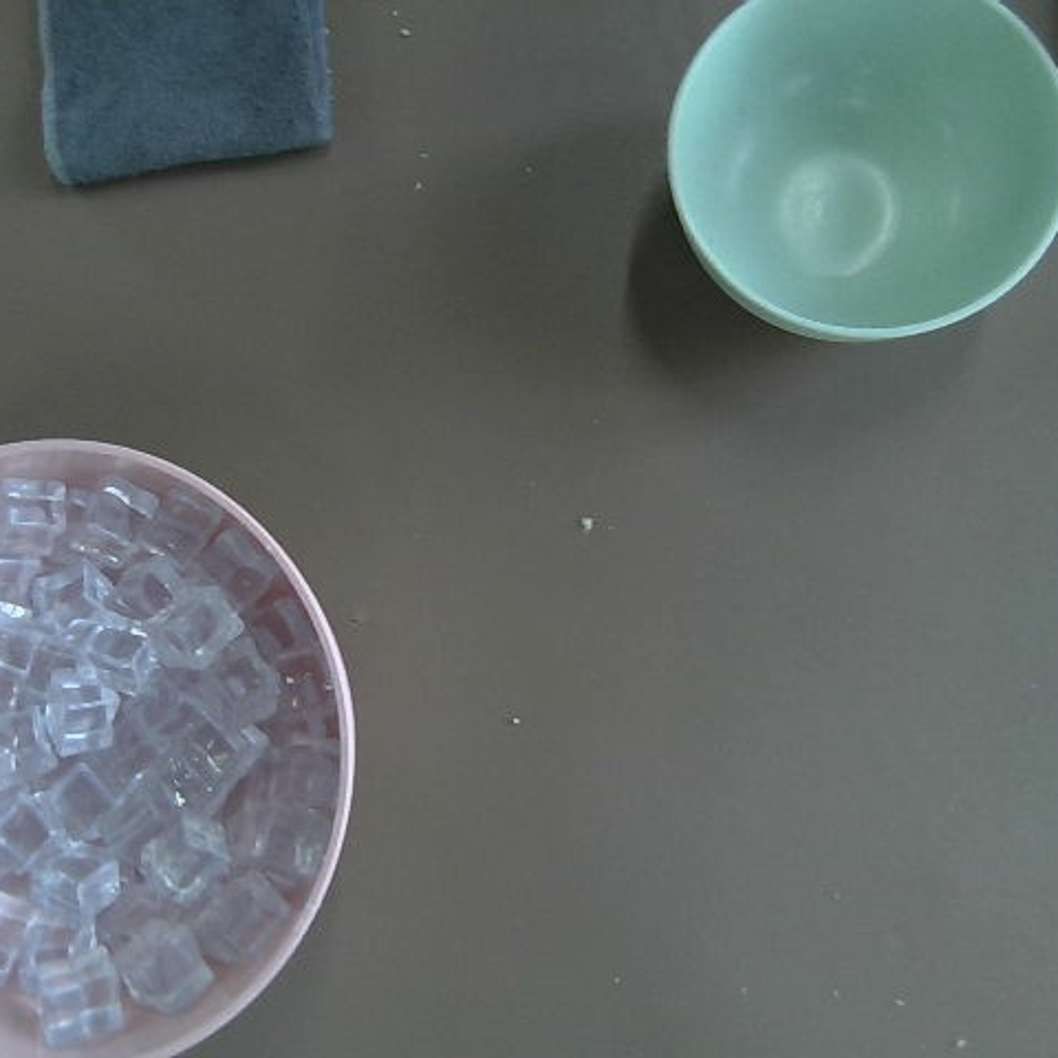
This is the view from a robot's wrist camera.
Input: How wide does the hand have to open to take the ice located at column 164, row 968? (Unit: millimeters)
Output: Around 28 mm across.
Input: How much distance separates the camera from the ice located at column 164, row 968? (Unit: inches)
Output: That's 13.5 in.
